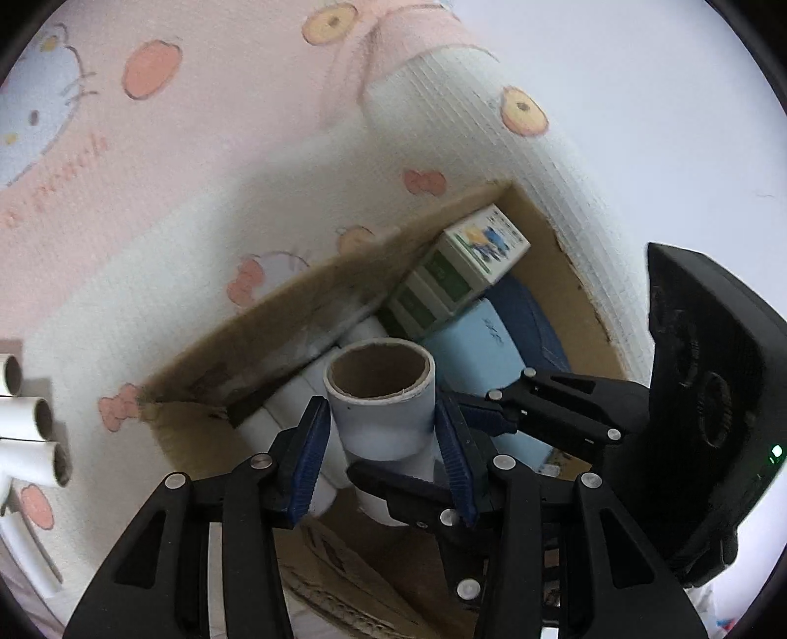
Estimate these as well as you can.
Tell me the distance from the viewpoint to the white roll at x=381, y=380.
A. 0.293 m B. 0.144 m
B
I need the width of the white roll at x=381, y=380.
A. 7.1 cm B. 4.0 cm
B
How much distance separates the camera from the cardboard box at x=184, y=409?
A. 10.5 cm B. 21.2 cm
A
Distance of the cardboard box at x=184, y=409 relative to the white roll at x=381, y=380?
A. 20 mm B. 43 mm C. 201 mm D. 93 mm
D
